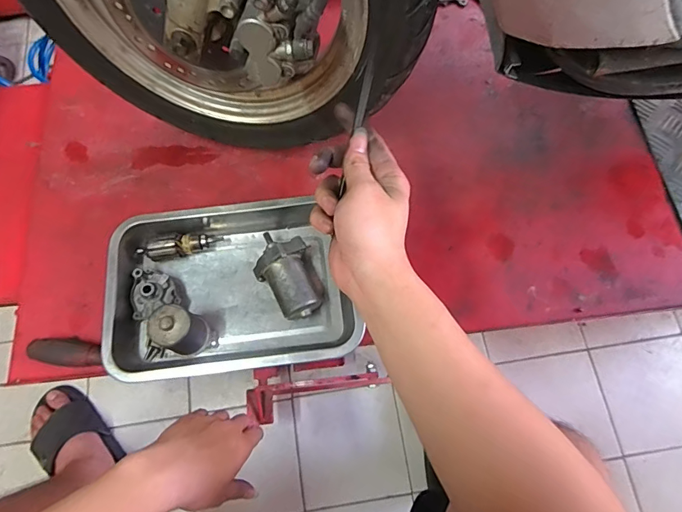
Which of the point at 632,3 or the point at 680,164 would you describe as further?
the point at 680,164

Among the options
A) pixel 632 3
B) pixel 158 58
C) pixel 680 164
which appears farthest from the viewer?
pixel 680 164

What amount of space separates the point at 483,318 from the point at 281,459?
1.651 ft

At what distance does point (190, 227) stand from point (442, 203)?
13.87 inches

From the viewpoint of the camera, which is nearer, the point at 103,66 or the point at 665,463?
the point at 103,66

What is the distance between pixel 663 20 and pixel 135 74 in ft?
1.747

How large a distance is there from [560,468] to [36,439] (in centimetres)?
88.0

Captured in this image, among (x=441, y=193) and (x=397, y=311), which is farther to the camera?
(x=441, y=193)

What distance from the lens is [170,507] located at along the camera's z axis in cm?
36.5

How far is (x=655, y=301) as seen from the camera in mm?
539

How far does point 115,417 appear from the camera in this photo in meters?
0.829

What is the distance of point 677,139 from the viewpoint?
0.618 meters

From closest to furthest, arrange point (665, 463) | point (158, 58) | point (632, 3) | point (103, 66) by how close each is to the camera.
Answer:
point (632, 3)
point (158, 58)
point (103, 66)
point (665, 463)

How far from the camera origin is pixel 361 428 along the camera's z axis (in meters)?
0.799

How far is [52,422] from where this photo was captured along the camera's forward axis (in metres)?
0.784

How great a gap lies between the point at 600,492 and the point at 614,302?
361mm

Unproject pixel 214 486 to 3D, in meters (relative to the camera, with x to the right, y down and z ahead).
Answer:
(-0.119, 0.217, 0.400)

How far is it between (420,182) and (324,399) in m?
0.464

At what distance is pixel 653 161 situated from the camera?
611 mm

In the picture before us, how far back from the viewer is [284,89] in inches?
21.29

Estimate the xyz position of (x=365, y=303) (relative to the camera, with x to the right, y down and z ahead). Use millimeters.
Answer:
(19, 36, 321)

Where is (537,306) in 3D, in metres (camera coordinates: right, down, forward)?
(0.255, 0.066, 0.550)

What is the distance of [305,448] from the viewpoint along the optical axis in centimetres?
80.8
